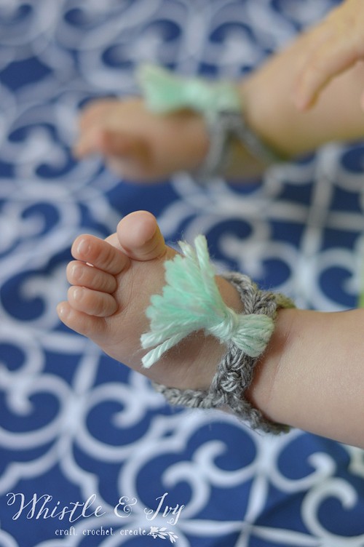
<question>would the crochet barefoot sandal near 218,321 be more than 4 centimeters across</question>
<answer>yes</answer>
